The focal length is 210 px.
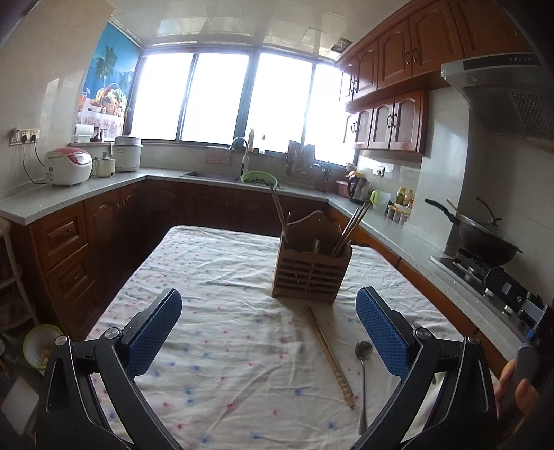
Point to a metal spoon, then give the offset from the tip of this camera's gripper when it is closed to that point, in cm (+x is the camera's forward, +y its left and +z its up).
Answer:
(363,372), offset (12.8, -15.5, -19.8)

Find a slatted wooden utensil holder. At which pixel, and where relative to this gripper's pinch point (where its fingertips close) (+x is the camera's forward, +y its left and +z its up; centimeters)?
(310, 275), offset (28.9, -8.9, -6.3)

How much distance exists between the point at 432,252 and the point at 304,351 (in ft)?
2.62

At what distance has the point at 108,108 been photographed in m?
1.42

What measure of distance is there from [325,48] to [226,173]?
5.480 feet

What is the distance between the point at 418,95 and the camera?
84.4 cm

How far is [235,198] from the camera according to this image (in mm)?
1529

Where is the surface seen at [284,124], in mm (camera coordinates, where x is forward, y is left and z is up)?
(2069, -192, 1080)

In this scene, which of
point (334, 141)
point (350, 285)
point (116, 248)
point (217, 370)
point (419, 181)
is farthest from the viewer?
point (334, 141)

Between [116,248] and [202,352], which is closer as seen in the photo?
[202,352]

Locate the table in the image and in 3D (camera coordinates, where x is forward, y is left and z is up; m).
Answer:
(215, 277), at (0.467, 0.116, -0.113)

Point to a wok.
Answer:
(485,242)

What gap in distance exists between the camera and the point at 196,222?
1567 mm

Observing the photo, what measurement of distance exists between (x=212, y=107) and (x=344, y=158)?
60.86 inches

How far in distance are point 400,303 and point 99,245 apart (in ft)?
4.54

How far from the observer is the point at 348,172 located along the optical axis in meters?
2.08

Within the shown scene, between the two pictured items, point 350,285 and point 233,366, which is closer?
point 233,366

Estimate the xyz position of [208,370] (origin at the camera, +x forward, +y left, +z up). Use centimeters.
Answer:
(23.9, 7.9, -19.8)

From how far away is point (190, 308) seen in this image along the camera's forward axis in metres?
0.35

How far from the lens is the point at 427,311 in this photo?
41.6cm

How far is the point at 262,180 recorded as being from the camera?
1815 mm
